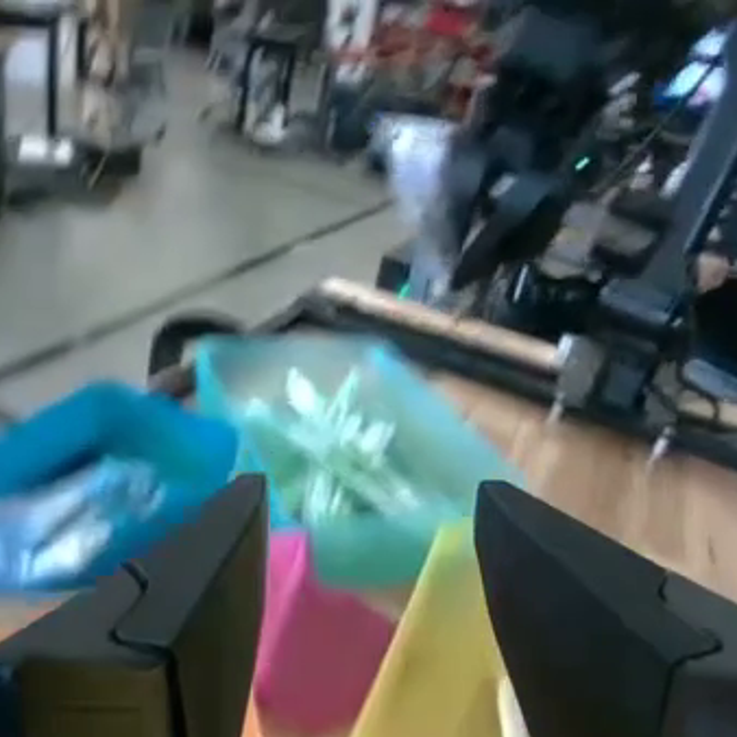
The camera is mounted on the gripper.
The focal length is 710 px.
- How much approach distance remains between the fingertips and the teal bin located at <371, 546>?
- about 0.294 metres
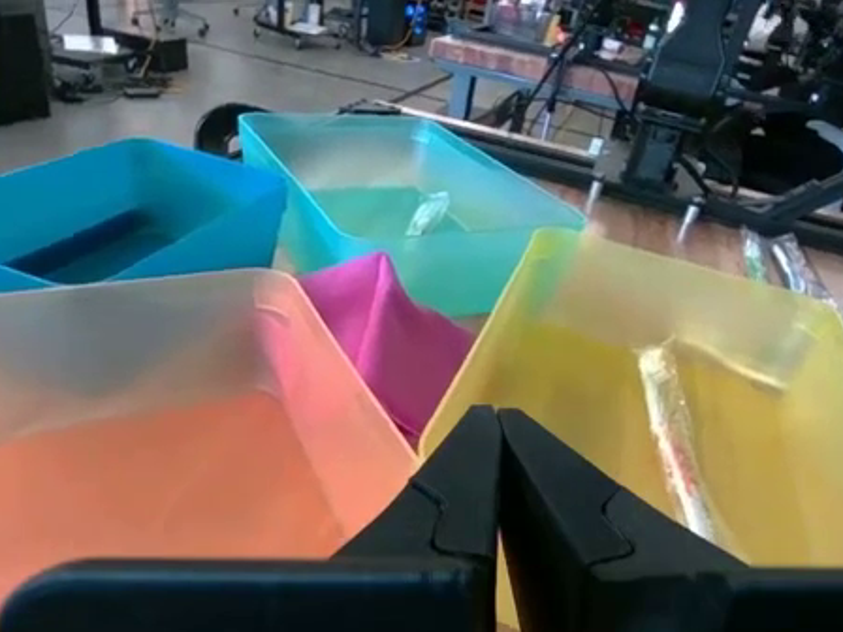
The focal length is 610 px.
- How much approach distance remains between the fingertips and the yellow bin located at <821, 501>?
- about 0.184 metres
